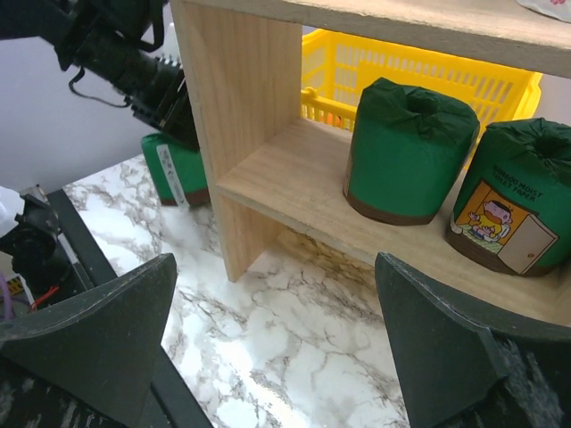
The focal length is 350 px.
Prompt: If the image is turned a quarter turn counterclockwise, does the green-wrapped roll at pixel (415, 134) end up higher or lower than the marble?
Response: Higher.

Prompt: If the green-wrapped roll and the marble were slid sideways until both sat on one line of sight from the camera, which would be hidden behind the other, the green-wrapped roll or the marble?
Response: The marble.

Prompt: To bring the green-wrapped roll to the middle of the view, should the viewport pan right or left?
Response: Right.

